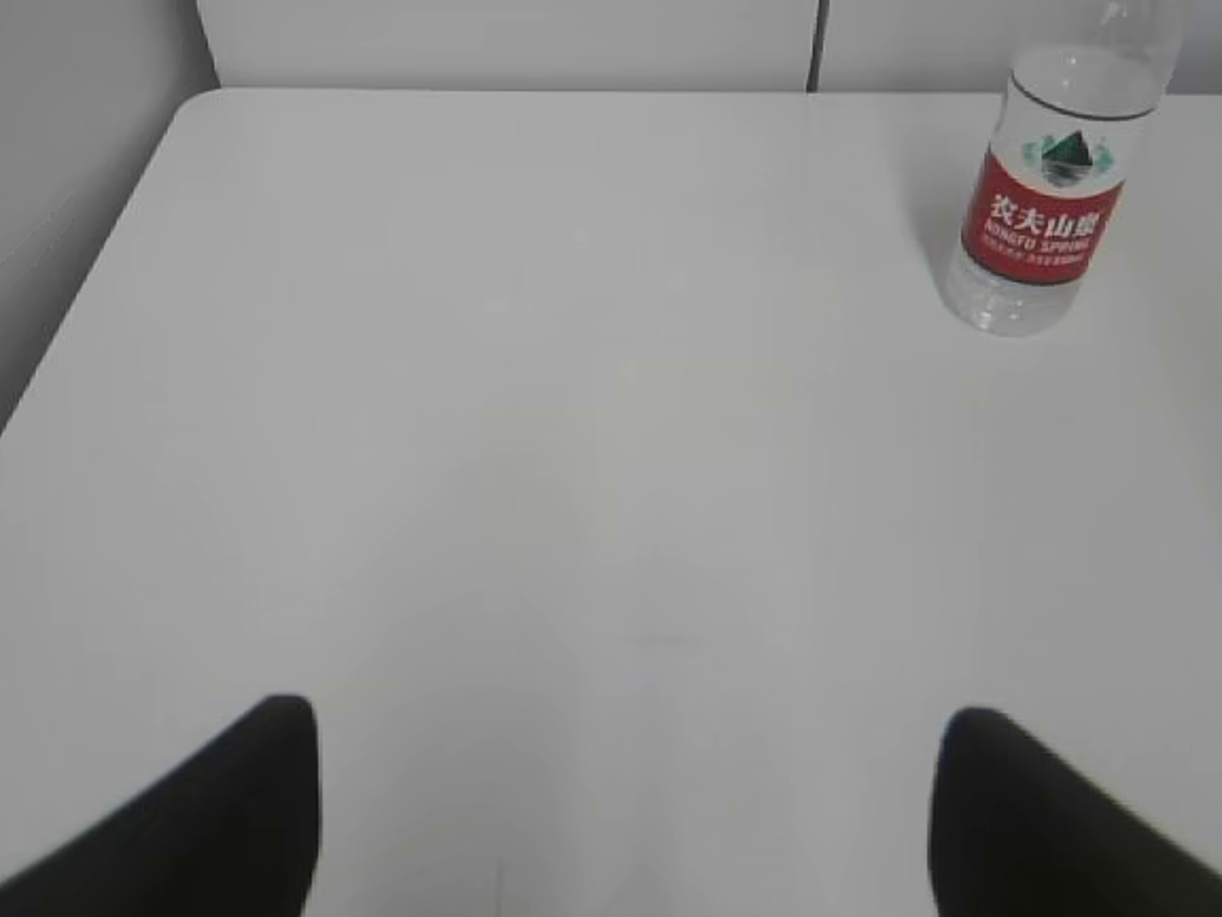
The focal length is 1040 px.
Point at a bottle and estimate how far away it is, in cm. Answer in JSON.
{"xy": [1091, 73], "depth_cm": 42.6}
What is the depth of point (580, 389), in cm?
51.2
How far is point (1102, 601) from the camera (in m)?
0.42
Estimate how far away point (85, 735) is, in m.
0.39
